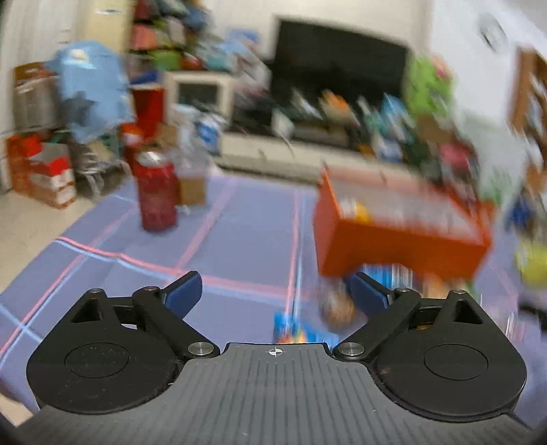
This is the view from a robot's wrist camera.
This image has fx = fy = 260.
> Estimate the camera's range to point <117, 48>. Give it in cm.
150.8 cm
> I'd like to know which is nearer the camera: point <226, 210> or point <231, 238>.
Point <231, 238>
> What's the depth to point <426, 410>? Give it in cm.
3.5 cm
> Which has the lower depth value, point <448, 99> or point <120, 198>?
Point <120, 198>
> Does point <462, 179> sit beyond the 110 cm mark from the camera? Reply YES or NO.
YES
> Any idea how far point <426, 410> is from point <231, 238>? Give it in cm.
36.5 cm
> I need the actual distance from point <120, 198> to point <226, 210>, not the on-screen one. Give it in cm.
22.1 cm
